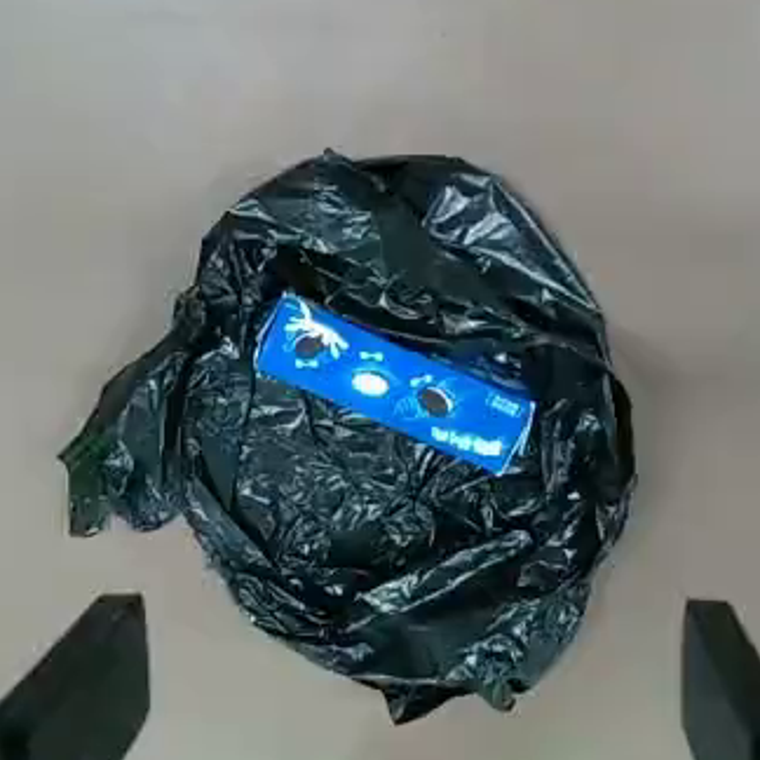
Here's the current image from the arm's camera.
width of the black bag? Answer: 13.0 inches
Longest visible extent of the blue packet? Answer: 7.0 inches
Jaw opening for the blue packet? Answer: 2.0 inches
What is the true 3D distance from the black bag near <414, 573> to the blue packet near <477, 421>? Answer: 5.7 inches
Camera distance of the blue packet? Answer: 23.0 inches
